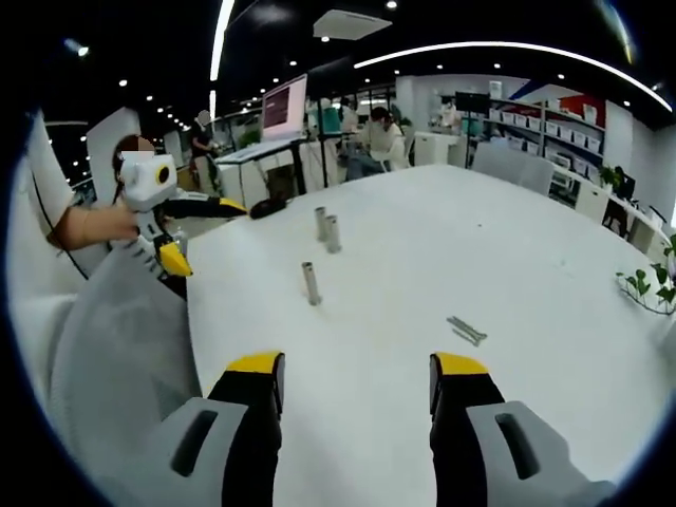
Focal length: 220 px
1. Can you tell how far point (276, 240) is from the camera? In meters, please.
0.45 meters.
2. Of point (458, 107) and point (407, 80), which lies nearer to the camera?
Point (458, 107).
3. How far does the camera sit from point (345, 156)? In meters, please.
2.35 meters.
4. Is point (409, 359) more in the foreground than point (249, 109)? (yes/no)
Yes.
5. Tell me the distance from the viewpoint to point (402, 95). In meters, please.
4.56 meters.
